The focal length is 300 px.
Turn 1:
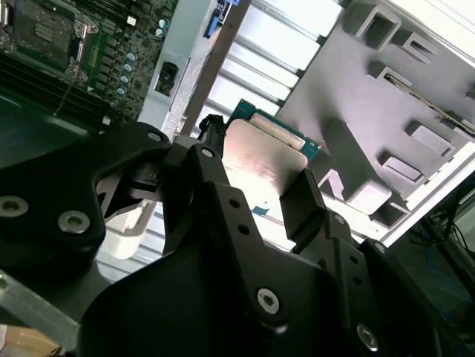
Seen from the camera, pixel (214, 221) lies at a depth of 8 centimetres.
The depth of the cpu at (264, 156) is 15 centimetres.
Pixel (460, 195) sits 113 centimetres from the camera.
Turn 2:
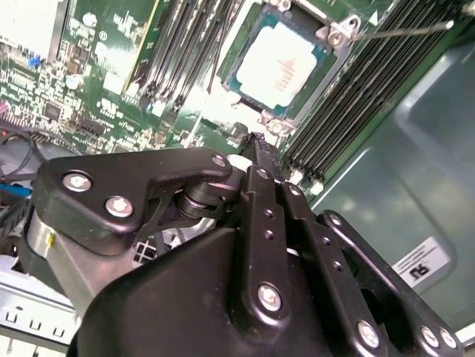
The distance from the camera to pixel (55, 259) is 7 centimetres.
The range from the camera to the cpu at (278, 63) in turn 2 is 19 centimetres.
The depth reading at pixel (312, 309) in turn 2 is 8 centimetres.
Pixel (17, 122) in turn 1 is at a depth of 32 centimetres.
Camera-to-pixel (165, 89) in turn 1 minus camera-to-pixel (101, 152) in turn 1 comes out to 9 centimetres.
